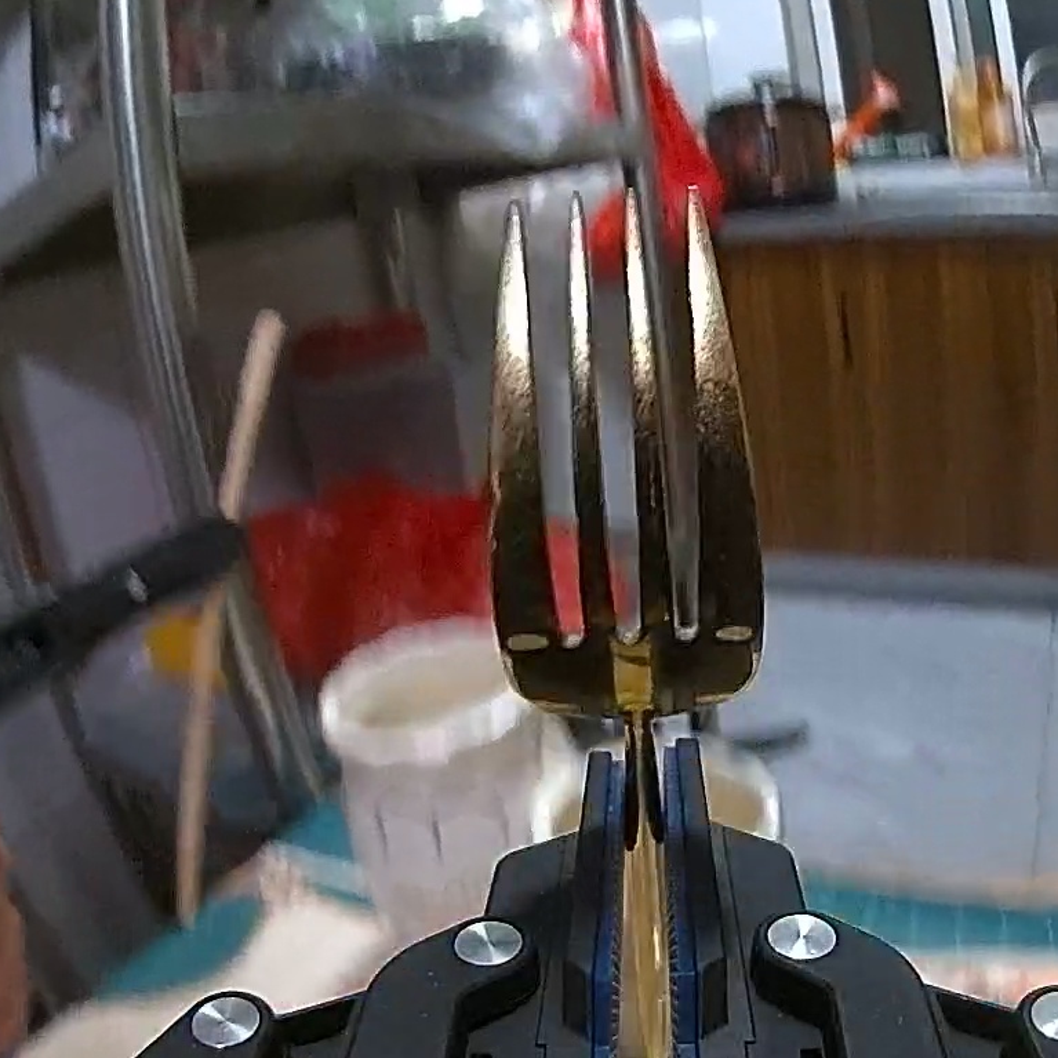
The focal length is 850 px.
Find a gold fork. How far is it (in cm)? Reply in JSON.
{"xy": [672, 666], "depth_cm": 10.3}
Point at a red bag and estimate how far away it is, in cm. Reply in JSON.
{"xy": [680, 156], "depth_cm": 134.9}
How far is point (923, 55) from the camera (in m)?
1.814
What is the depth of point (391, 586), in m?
0.609
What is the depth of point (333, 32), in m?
0.446
